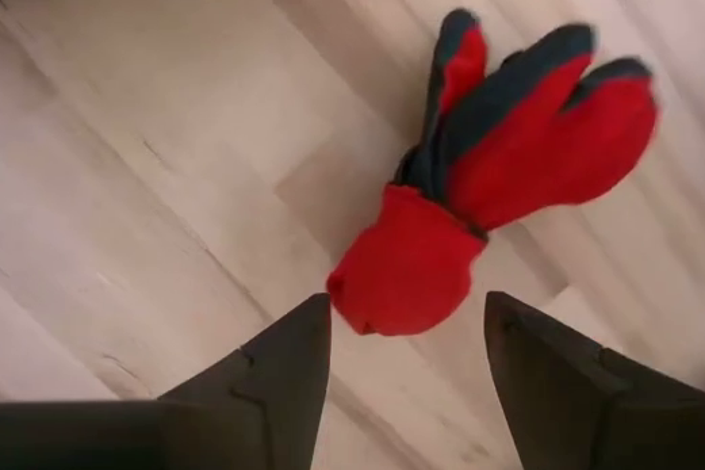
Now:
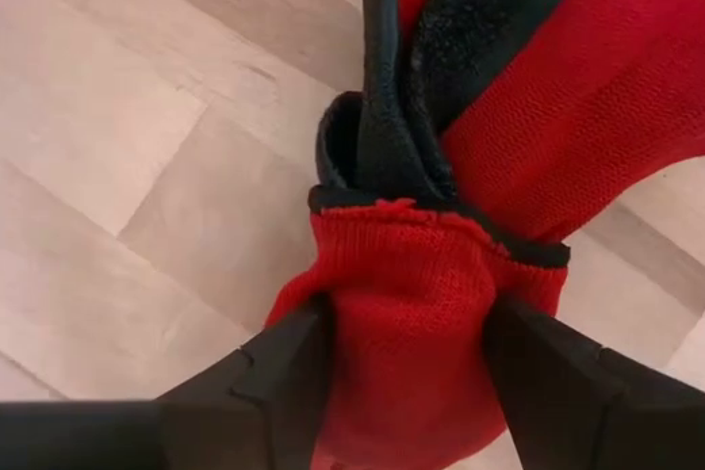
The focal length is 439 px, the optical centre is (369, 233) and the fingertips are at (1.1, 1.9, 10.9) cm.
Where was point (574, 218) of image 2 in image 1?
[497, 221]
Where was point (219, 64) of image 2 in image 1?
[346, 110]
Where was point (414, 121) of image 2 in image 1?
[436, 161]
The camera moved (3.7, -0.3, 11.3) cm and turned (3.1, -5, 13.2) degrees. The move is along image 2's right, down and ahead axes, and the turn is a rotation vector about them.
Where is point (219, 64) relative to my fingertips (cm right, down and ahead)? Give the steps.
Same point in image 1: (346, 110)
Lens distortion: small
Corrected for the turn = (346, 110) rotated by (-3.1, 5, -13.2) degrees = (360, 139)
Parallax in x = 360 - 219 = 141 px
Pixels from centre = 360 - 369 = -9 px
Depth = (focal length * move right - pixels from centre * move ahead) / parallax = (439 * 3.7 - (-9) * 11.3) / 141 = (1624.3 - (-101.7)) / 141 = 1726 / 141 = 12.2 cm
Right of the camera = (x - centre x) * depth / focal length = (219 - 369) * 12.2 / 439 = -4.2 cm
Down from the camera = (y - centre y) * depth / focal length = (64 - 233) * 12.2 / 439 = -4.7 cm
Offset = (right, down, depth) - fingertips = (-4.2, -4.7, 12.2) - (1.1, 1.9, 10.9) = (-5.3, -6.6, 1.3) cm
Would closing now pinch that exact spot? no
